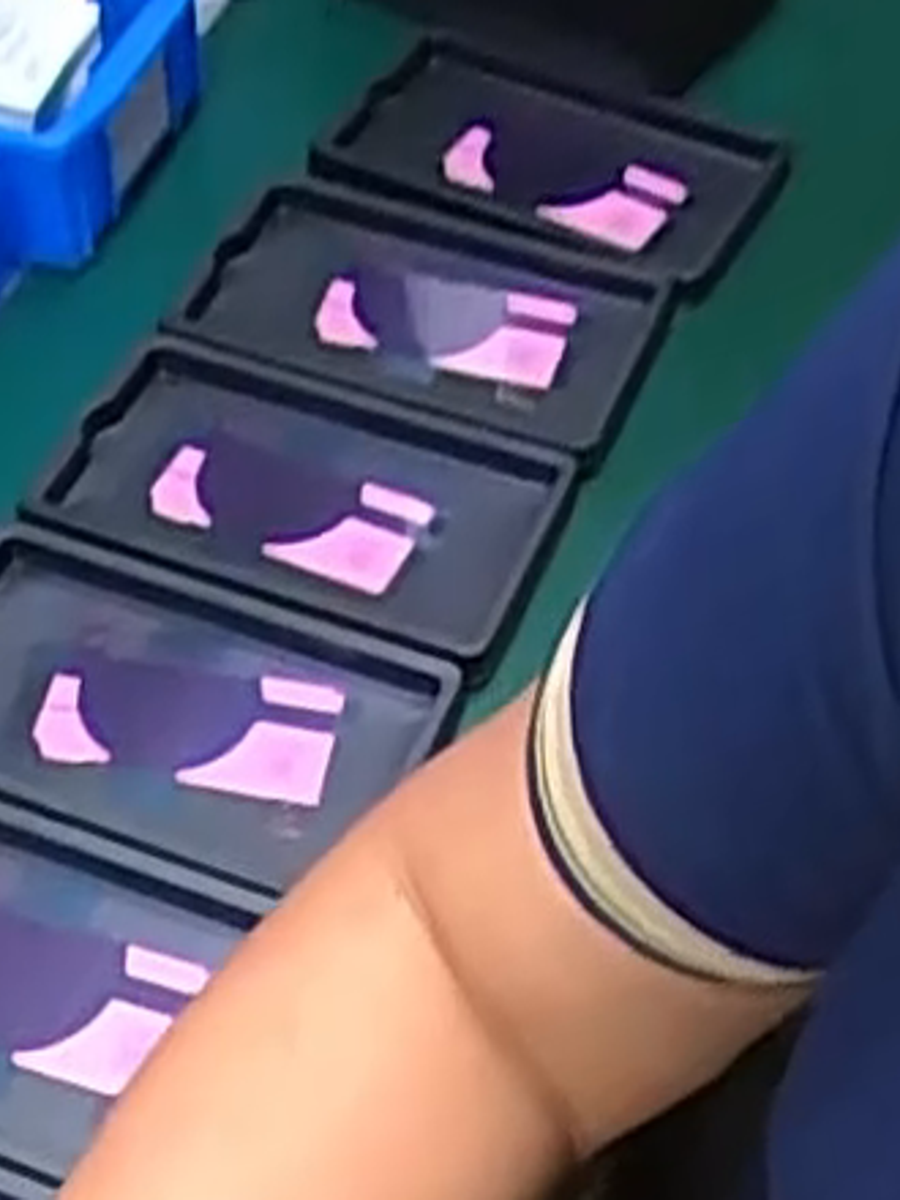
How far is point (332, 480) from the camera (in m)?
0.644
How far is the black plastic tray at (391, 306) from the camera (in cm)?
70.8
